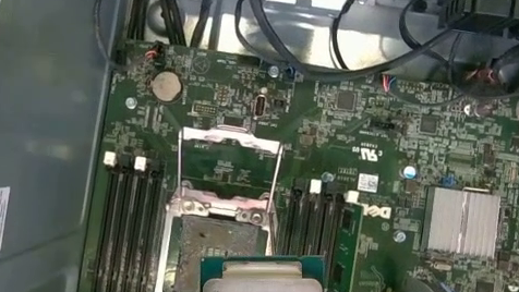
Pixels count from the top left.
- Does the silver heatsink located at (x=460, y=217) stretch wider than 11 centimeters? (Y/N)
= N
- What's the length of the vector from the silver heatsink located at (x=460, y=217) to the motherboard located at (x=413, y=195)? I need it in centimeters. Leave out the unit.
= 3.2
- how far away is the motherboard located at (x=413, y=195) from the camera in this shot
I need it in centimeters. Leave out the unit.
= 29.2
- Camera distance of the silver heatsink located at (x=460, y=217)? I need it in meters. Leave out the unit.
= 0.281
